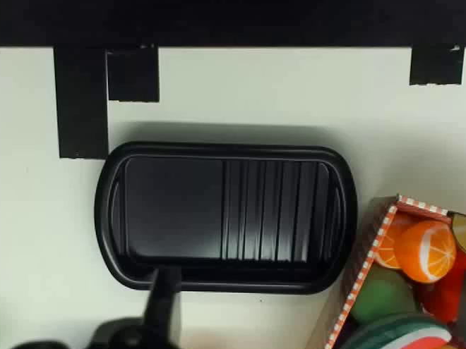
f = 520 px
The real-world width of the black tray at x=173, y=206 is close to 0.154 meters.
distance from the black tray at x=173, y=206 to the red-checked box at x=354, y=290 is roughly 0.200 meters
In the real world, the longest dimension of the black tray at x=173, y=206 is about 0.260 meters.
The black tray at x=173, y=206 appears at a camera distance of 0.539 meters.
